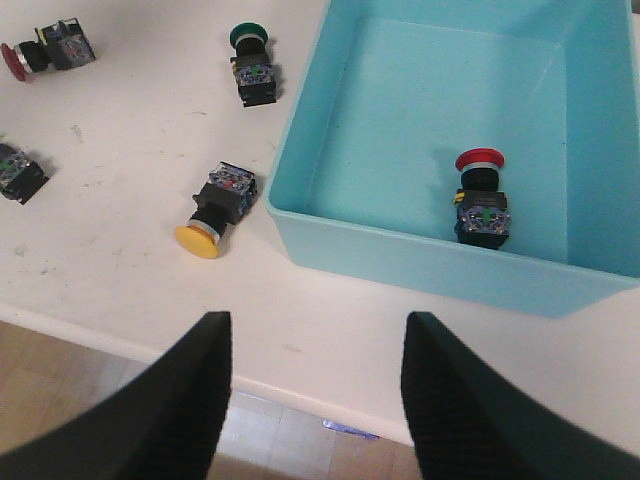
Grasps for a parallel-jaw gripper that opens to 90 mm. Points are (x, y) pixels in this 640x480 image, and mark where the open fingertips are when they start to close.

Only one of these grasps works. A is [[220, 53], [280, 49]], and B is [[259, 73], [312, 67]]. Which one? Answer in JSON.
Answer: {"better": "A", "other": "finger_hits_object"}

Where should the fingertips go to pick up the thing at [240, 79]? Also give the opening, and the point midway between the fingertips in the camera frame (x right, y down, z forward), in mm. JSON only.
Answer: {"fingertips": [[221, 69], [279, 62]], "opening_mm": 59, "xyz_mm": [-66, -163, 496]}

